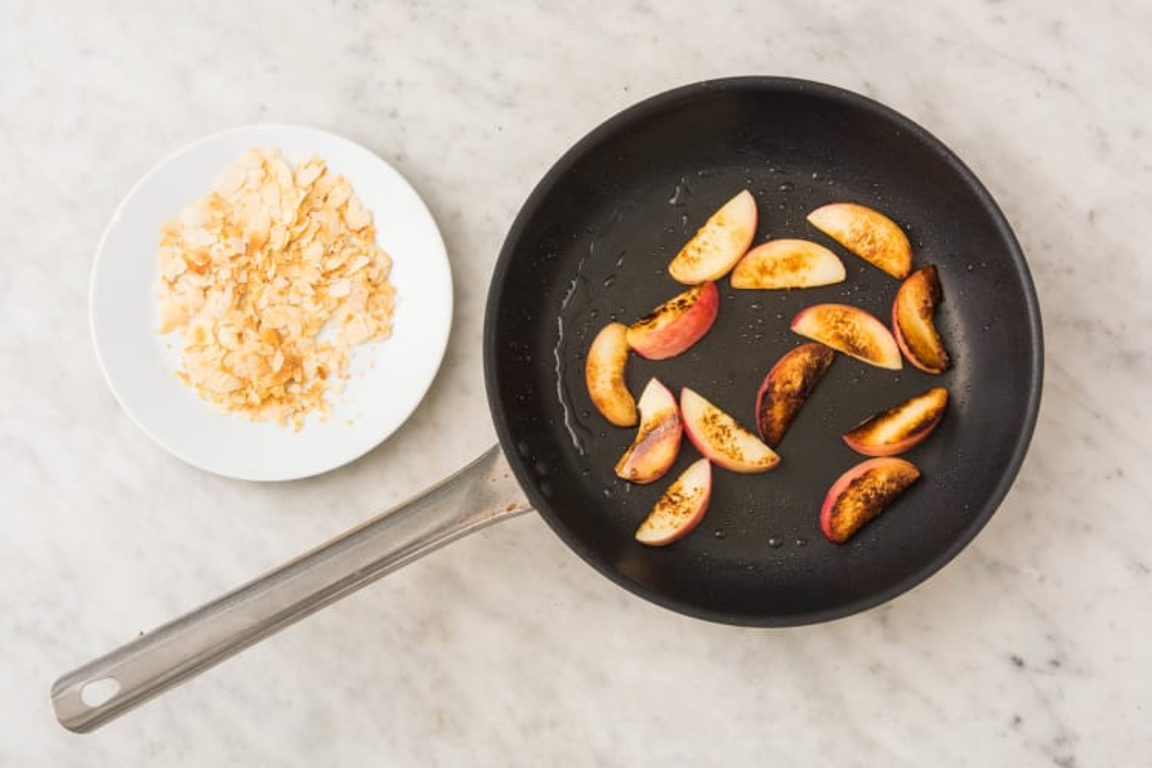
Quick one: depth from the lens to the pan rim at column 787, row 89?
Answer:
Approx. 0.818 metres
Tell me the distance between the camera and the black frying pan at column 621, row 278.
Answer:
Approx. 0.856 metres
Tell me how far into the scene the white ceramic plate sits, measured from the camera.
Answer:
Approx. 0.855 metres
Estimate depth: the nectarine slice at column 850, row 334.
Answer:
Approx. 0.833 metres
